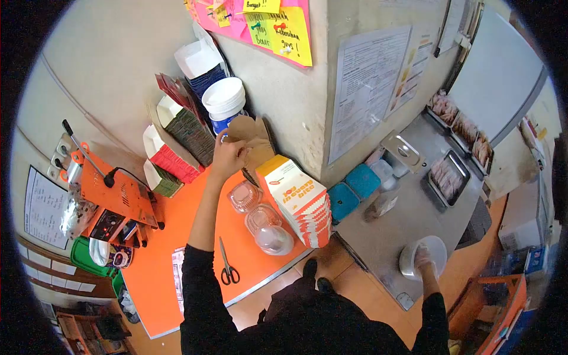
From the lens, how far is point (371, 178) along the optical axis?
61.7 centimetres

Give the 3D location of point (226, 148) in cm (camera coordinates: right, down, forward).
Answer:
(-15.0, -7.2, 40.7)

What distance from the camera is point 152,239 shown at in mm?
707

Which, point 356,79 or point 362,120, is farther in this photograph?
point 362,120

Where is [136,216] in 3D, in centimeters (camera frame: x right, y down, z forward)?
(-66.1, 16.2, 56.4)

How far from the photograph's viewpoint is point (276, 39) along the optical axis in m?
0.180

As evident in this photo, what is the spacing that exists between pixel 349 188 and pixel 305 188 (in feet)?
0.742

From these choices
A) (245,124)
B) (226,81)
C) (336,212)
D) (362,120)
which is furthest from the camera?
(336,212)

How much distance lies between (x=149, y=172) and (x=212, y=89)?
1.827 ft

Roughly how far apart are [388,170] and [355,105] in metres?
0.458

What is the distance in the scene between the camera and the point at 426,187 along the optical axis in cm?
65.2

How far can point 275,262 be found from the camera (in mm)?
786

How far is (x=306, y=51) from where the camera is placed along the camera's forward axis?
164 millimetres

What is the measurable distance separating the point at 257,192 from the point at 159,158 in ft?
1.404

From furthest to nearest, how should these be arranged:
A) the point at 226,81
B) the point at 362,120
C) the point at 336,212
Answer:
1. the point at 336,212
2. the point at 226,81
3. the point at 362,120

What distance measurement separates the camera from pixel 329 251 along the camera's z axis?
4.352 ft

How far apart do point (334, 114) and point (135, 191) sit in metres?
0.917

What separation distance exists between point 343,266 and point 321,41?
1396 millimetres

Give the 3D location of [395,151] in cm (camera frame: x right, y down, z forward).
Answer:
(40.8, -10.7, 61.4)

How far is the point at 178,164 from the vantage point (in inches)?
26.46

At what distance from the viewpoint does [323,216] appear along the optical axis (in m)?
0.434

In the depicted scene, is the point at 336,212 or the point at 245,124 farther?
the point at 336,212
